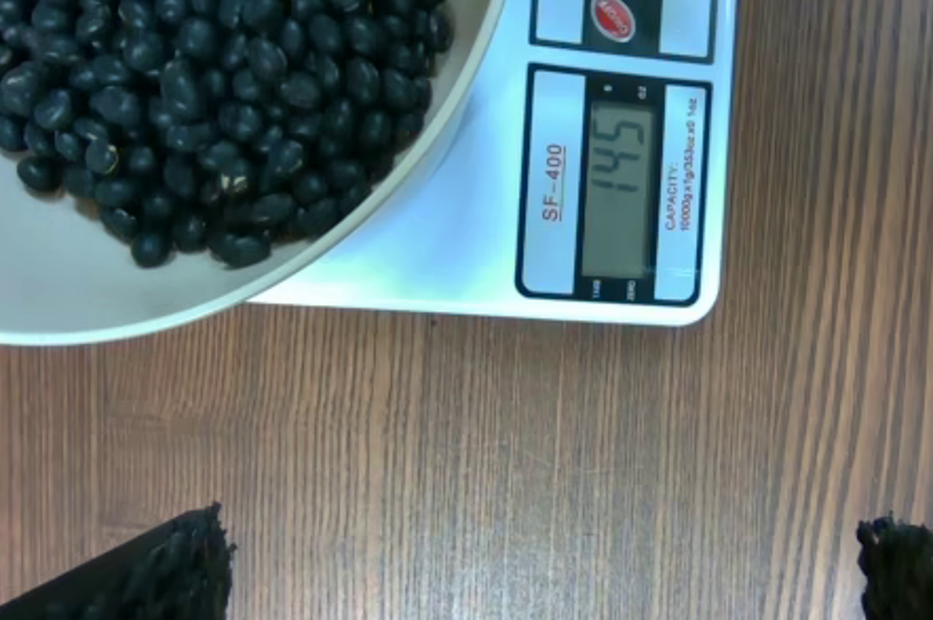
[request] The display: how wide?
[reply] Roughly 1.9 cm.
[request] What's your best estimate of how long the display is?
[reply] Maybe 5.1 cm.
[request] Which is nearer in depth, the white bowl or the display?
[reply] The white bowl, I think.
[request] The scale at 558,226 from the white bowl at 9,273, distance?
[reply] It's about 13.0 cm.
